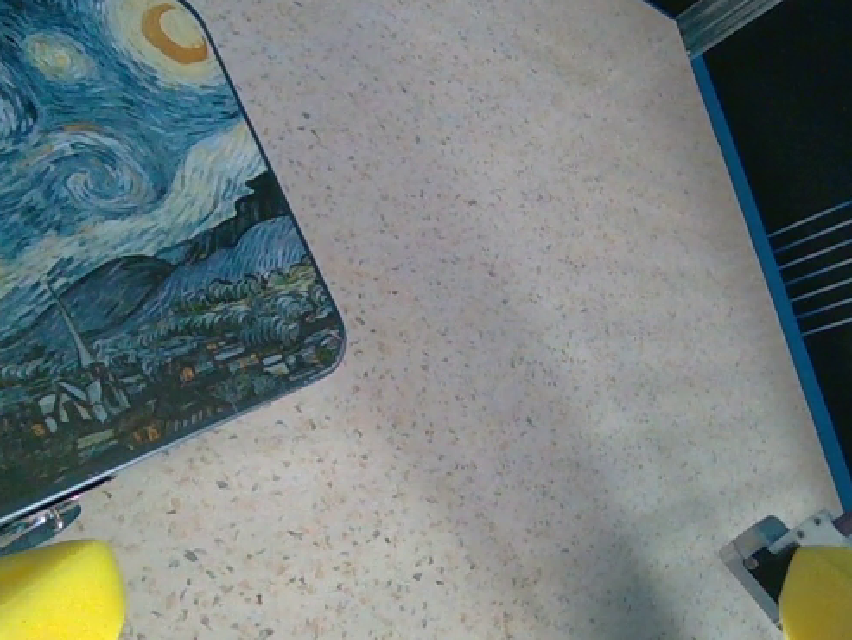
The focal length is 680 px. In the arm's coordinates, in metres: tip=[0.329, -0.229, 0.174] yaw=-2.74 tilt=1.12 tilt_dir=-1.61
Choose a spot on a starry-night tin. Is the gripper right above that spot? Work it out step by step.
Starry-night tin: pixel (61, 229)
Spot straight below the gripper: (96, 626)
Error right in the image ≈ -0.049 m
Error up in the image ≈ 0.082 m
Image right, in the arm's axes = (cos(yaw), sin(yaw)) = (cos(-2.74), sin(-2.74)) = (-0.920, -0.391)
Image up, in the arm's axes = (-sin(yaw), cos(yaw)) = (0.391, -0.920)
Move = error right × image right + error up × image up = -0.049 × (-0.920, -0.391) + 0.082 × (0.391, -0.920) = (0.077, -0.056) m
Target = tip + move = (0.329, -0.229) + (0.077, -0.056) = (0.406, -0.285) m
Distance to move = √(0.077² + (-0.056)²) = 0.095 m
Lined up (within 0.02 m)? 0.095 ≥ 0.02, so no
